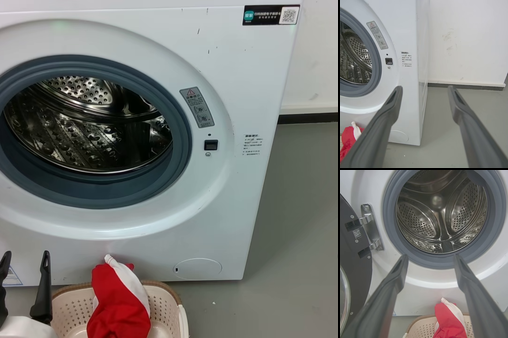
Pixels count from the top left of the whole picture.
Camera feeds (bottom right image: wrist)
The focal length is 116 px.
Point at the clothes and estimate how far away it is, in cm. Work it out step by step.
Position in the image: (449, 321)
Opposite edges: (436, 317), (464, 317)
Size in pixels = 464 - 436 = 28 px
Real size ≈ 10.6 cm
Distance = focal length * real size / size in pixels = 116 * 10.6 / 28 = 43.9 cm
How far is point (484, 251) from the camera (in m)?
0.38
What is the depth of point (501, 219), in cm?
31.7
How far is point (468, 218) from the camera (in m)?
0.71
